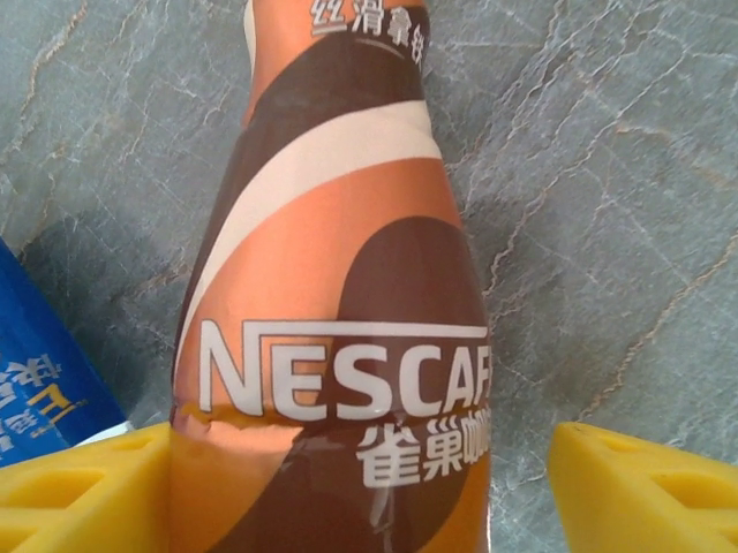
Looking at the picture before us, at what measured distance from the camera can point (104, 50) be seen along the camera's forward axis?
130 mm

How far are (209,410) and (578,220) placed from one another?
0.279 ft

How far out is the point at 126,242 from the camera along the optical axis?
0.434 feet

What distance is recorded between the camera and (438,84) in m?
0.107

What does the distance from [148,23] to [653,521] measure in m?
0.159

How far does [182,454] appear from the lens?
0.204 feet

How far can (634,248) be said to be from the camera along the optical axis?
3.88 inches

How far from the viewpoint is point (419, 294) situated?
2.53 inches

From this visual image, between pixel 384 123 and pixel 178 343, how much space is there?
0.155 feet

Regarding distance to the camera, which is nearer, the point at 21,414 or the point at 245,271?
the point at 245,271

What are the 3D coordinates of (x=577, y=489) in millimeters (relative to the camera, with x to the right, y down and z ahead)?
(37, 39, 81)

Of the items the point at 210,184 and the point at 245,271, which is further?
the point at 210,184

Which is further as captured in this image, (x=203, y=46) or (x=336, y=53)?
(x=203, y=46)

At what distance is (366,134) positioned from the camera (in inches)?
2.73

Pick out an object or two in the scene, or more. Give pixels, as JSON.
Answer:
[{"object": "clear plastic coffee bottle", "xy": [334, 288]}]

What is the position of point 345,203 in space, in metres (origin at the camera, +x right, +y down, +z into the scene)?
(-0.004, -0.010, 0.065)

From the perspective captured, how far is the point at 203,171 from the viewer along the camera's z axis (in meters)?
0.124

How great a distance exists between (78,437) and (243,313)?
7.0 cm
